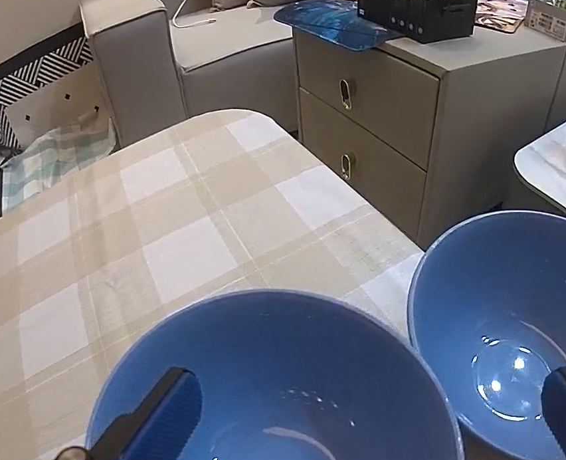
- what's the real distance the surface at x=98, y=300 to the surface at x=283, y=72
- 87 centimeters
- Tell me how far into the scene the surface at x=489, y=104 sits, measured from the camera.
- 57 centimeters
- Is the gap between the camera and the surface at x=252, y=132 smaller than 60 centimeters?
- yes
